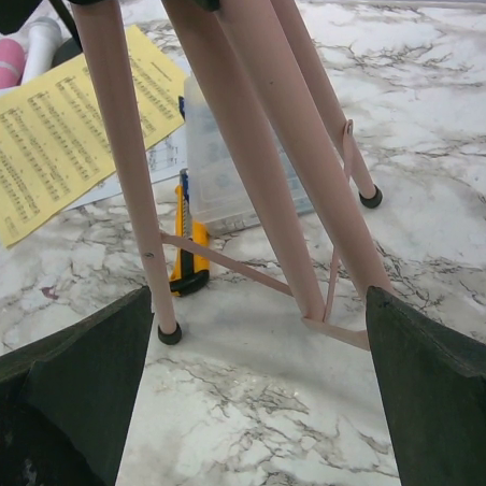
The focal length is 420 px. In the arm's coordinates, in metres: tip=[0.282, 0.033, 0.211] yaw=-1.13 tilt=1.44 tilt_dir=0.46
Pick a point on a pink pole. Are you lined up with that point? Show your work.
Pink pole: at (99, 19)
Where the gripper would land, going straight down: (322, 410)
Error right in the image ≈ -0.029 m
Error up in the image ≈ 0.057 m
Image right, in the arm's axes = (cos(yaw), sin(yaw)) = (cos(-1.13), sin(-1.13)) = (0.427, -0.904)
Image up, in the arm's axes = (-sin(yaw), cos(yaw)) = (0.904, 0.427)
Move = error right · image right + error up · image up = -0.029 · (0.427, -0.904) + 0.057 · (0.904, 0.427) = (0.039, 0.051) m
New position = tip + move = (0.282, 0.033) + (0.039, 0.051) = (0.321, 0.084) m
Distance to move = √(0.039² + 0.051²) = 0.064 m
Lined up (within 0.02 m)? 0.064 ≥ 0.02, so no
